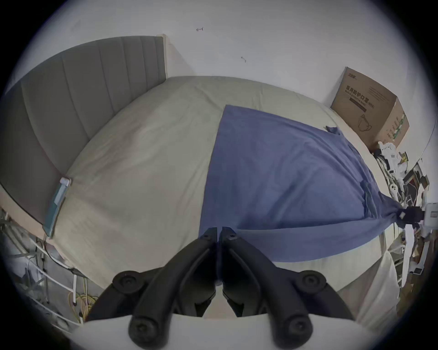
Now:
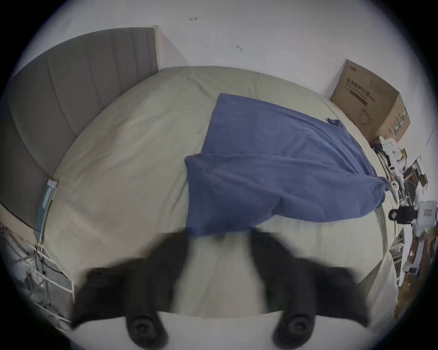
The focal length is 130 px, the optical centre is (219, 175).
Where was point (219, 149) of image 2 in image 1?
[226, 156]
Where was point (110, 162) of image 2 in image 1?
[127, 164]
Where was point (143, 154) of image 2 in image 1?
[159, 159]
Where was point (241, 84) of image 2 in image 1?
[245, 96]
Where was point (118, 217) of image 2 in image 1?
[136, 213]
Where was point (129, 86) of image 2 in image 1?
[139, 94]
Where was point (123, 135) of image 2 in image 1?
[138, 140]
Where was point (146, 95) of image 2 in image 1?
[157, 103]
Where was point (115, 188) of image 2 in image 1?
[133, 187]
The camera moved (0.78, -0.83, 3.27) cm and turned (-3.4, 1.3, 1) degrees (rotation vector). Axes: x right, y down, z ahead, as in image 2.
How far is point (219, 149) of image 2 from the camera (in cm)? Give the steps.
Match in image 1: (226, 156)
Lens distortion: small
Without the rotation = (226, 156) rotated by (3.4, -1.3, -1) degrees = (223, 148)
Parallax in x = 223 - 219 = 4 px, too small to triangulate
Depth by eye ≈ 22.3 cm
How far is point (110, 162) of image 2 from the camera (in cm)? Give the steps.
Match in image 1: (127, 164)
Lens distortion: too large to triangulate
Depth by eye ≈ 18.9 cm
